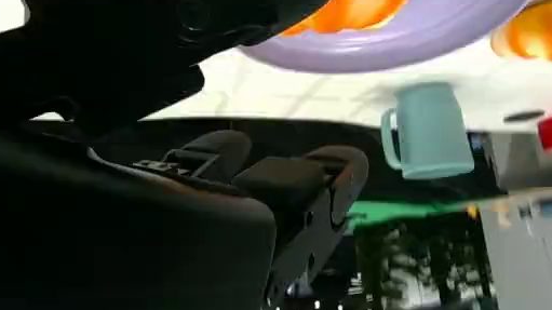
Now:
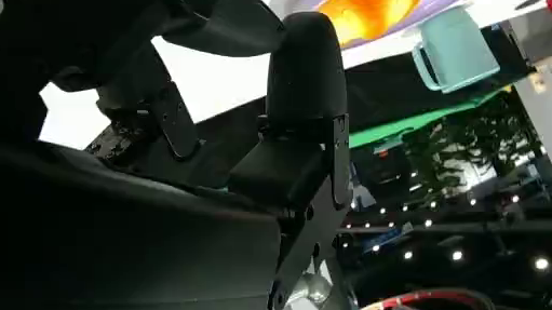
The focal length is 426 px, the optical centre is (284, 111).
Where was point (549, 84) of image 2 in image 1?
[514, 221]
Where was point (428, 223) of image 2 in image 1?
out of view
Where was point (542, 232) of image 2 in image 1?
out of view
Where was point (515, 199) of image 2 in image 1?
out of view
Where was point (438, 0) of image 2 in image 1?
[424, 47]
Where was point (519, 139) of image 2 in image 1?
[470, 269]
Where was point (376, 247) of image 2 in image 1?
out of view
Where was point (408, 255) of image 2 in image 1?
out of view
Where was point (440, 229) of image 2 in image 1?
out of view
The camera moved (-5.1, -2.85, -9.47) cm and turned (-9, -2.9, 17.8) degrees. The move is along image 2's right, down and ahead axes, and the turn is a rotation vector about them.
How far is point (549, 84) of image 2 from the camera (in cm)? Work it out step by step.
Same point in image 1: (514, 221)
Lens distortion: small
Without the rotation = (514, 221) rotated by (9, 2.9, -17.8) degrees = (552, 76)
Shift in y = 76 − 84 = -8 px, too small to triangulate
Depth by eye ≈ 244.8 cm
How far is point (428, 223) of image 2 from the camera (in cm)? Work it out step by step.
Same point in image 1: out of view, so can't triangulate
Depth by eye ≈ 522.9 cm
